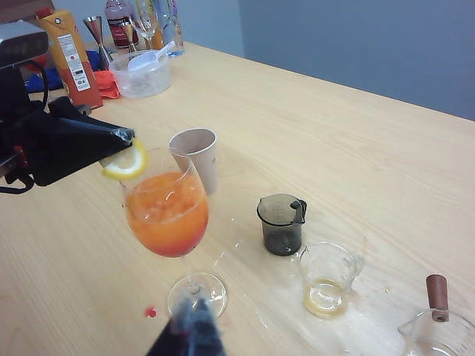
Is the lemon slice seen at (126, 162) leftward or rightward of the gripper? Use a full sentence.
In this image, the lemon slice seen at (126, 162) sits on the gripper's left.
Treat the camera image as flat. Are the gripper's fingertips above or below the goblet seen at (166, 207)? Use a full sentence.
The gripper's fingertips appear below the goblet seen at (166, 207) in the camera image.
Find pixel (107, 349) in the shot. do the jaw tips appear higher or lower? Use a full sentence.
In the shot, the jaw tips appear higher than pixel (107, 349).
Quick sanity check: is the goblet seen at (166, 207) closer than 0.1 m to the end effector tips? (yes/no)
no
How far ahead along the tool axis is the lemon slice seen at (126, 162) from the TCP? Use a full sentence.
In the gripper's forward direction, the gap from the tips to the lemon slice seen at (126, 162) measures 21.5 cm.
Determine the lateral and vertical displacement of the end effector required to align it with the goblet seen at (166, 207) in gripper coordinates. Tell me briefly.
Move 4.9 cm left and 11.3 cm down.
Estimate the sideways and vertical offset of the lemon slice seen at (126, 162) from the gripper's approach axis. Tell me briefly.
Move 8.9 cm left and 8.5 cm down.
